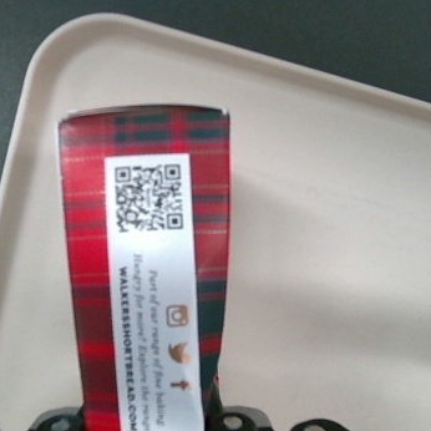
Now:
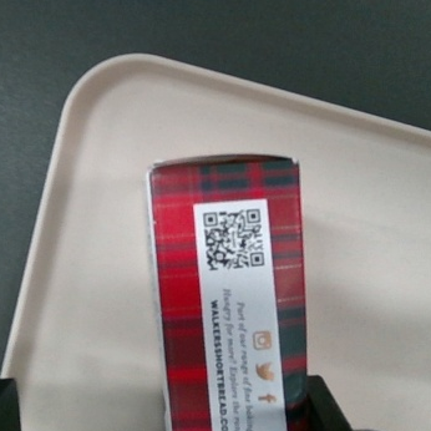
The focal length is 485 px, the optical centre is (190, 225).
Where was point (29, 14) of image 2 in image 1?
out of view
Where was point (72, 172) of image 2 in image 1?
[37, 143]
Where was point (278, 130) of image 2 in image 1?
[257, 98]
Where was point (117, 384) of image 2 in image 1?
hidden
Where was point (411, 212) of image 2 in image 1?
[396, 185]
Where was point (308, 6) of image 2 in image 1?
out of view
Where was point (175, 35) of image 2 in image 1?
out of view
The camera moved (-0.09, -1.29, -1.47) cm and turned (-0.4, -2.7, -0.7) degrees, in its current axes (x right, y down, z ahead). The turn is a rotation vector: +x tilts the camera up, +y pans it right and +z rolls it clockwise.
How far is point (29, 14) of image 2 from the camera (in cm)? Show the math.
In image 1: out of view, so can't triangulate
Estimated depth ≈ 22.4 cm
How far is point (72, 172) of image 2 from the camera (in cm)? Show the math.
In image 1: (37, 143)
Lens distortion: small
Without the rotation = (37, 143) rotated by (0.4, 2.7, 0.7) degrees = (63, 139)
Disparity in y = 139 - 172 = -33 px
Pixels from centre = 139 - 225 = -86 px
Depth = (focal length * move down - pixels from centre * move ahead) / disparity = (485 * (-1.29) - (-86) * (-1.47)) / (-33) = (-625.65 - 126.42) / (-33) = -752.07 / (-33) = 22.8 cm
